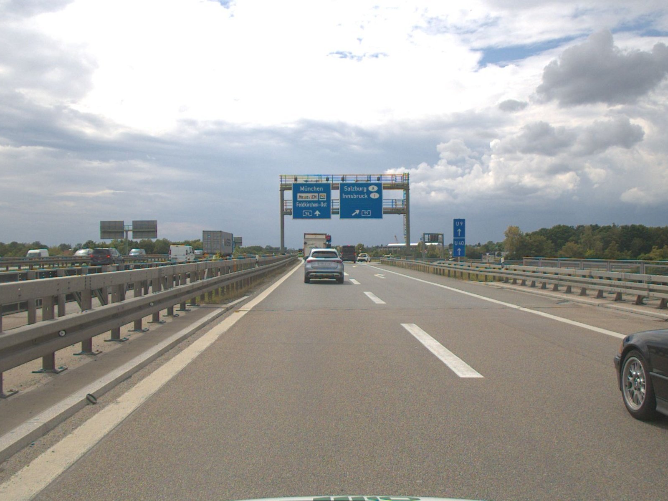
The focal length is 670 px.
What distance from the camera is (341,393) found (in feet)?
23.7

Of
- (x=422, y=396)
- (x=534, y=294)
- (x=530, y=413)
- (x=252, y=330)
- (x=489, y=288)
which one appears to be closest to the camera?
(x=530, y=413)

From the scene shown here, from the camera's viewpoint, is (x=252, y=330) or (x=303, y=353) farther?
(x=252, y=330)

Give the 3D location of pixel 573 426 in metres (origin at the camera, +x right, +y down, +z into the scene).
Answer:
(2.09, 1.47, 5.91)

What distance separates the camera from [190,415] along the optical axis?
6284 mm

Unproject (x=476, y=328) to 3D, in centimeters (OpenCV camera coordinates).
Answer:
(279, 147, 1327)

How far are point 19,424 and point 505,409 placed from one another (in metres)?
4.36

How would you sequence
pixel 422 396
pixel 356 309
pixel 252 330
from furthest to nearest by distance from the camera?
pixel 356 309
pixel 252 330
pixel 422 396

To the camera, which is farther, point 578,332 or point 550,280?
point 550,280

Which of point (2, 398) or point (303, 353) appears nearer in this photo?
point (2, 398)

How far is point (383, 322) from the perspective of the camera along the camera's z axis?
1433cm

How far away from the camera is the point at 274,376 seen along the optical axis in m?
8.01

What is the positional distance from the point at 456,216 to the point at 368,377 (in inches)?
1553

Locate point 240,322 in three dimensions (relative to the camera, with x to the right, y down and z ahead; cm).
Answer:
(-194, 144, 1402)

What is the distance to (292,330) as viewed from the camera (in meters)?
12.7

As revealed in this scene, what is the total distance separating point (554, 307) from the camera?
18.4 metres

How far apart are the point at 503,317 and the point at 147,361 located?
943 centimetres

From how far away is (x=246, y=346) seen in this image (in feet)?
34.8

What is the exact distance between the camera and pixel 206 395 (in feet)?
23.3

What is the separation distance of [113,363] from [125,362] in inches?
6.7

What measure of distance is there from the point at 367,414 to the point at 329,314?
9537 mm

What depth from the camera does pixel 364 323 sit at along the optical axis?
45.9 ft

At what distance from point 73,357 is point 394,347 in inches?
188
